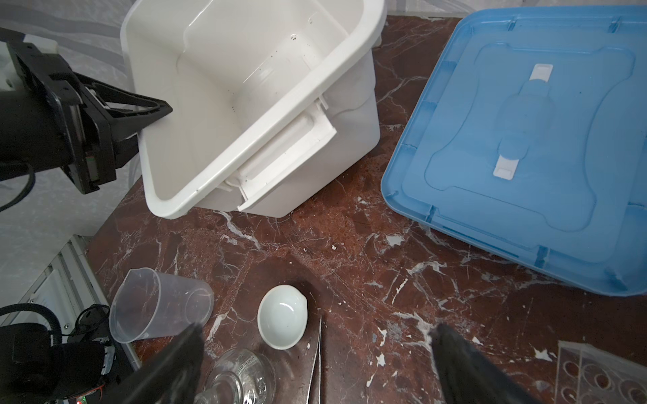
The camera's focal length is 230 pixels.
Q: up or down, tool frame, gripper line to the blue lid, how far
A: Up 0.5 centimeters
Q: Side offset from my fingertips to the blue lid?
A: Right 23.8 centimeters
Q: L/R offset to the little white dish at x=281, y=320 from the tips?
A: Left 3.8 centimeters
Q: Along the approach vector, what's the offset from the TCP to the blue lid?
A: ~18.9 centimeters
Q: How far must I push the gripper forward so the fingertips line up with the little white dish?
A: ~12.9 centimeters
